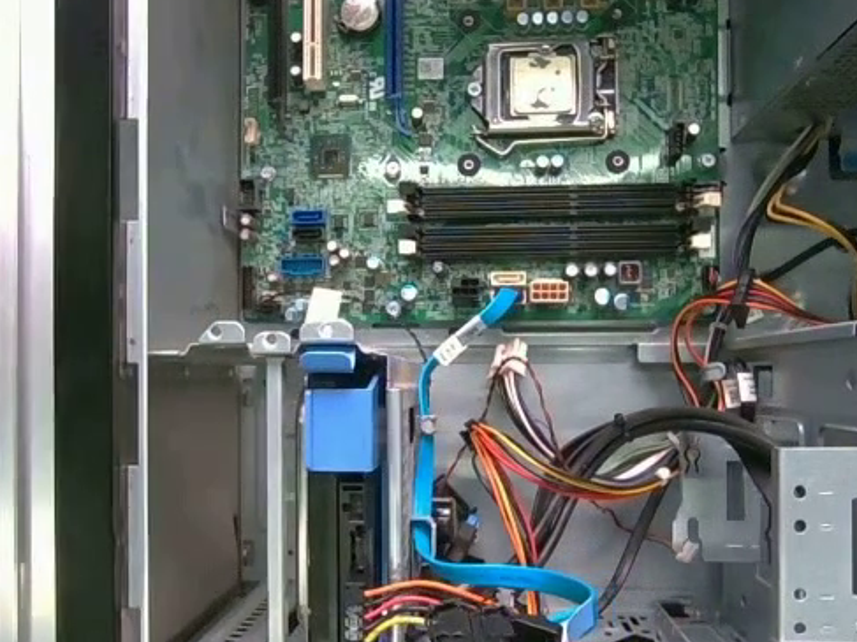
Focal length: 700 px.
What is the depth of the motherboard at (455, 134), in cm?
36.2
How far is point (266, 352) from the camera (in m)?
0.225
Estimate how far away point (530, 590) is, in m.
0.261
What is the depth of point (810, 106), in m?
0.314
